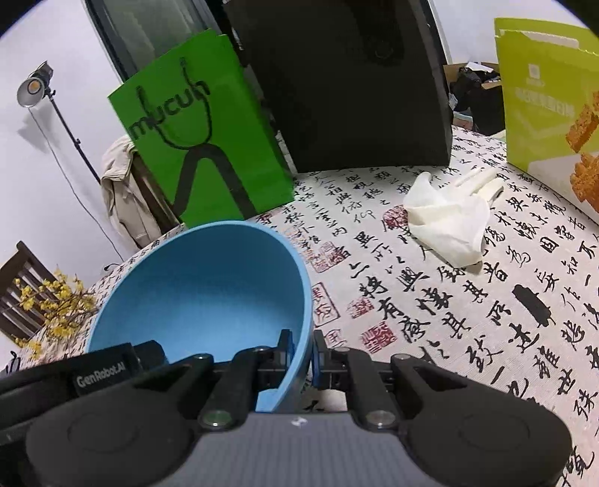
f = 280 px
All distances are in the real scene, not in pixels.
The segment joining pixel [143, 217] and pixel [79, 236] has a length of 70.7 cm.
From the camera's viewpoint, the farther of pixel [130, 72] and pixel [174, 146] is pixel [130, 72].
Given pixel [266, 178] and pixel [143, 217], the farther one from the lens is pixel [143, 217].
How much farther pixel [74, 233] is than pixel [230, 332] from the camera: 103.4 cm.
